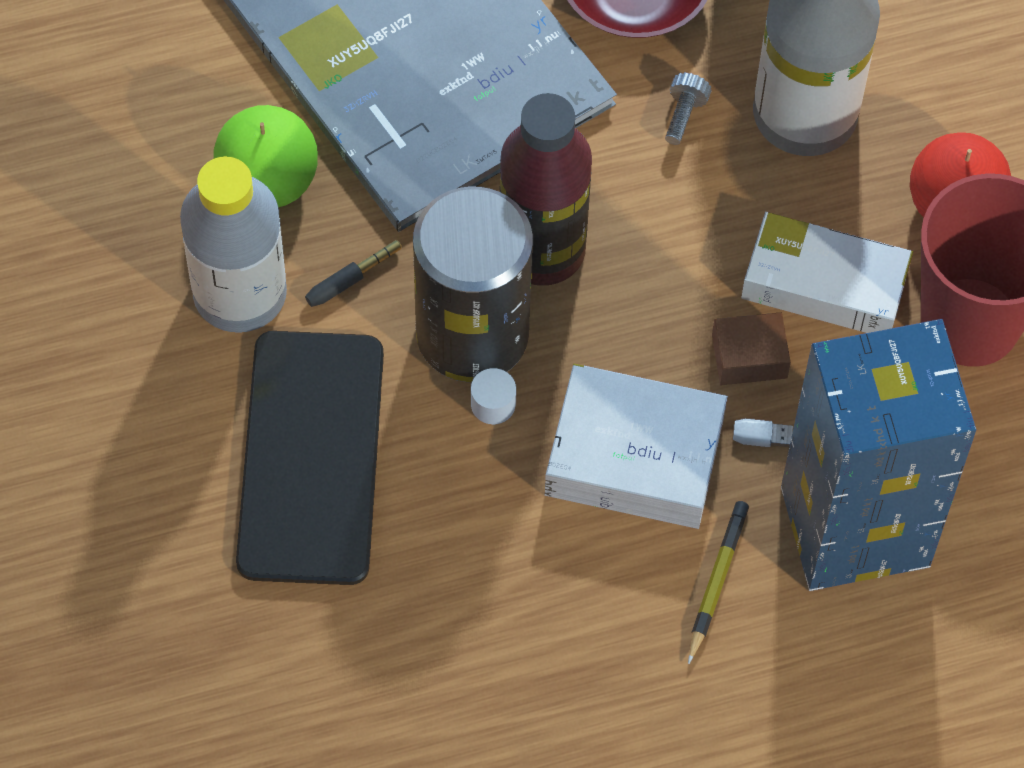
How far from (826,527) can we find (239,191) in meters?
0.370

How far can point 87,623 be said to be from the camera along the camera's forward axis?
5.924 ft

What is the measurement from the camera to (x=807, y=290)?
6.150ft

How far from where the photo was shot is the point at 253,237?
5.910 feet

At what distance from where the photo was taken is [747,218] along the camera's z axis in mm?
1924

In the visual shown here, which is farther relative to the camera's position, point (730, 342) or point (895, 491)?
point (730, 342)

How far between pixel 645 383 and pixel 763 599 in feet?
0.460

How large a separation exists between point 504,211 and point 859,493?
0.255 meters

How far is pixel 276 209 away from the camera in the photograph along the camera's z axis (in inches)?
71.50

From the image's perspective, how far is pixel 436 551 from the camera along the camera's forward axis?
5.995ft

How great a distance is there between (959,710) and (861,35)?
1.268 feet

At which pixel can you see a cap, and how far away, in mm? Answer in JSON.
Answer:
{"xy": [493, 396], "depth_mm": 1847}

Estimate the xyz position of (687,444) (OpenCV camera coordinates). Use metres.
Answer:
(0.099, 0.034, 1.825)

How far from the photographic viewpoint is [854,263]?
1.883 m

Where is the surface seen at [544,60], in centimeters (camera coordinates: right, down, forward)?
(2.0, -19.6, 195.6)

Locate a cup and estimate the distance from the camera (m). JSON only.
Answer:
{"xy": [978, 264], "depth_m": 1.890}

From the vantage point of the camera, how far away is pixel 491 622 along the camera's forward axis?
1809 mm

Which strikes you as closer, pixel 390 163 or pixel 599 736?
pixel 599 736
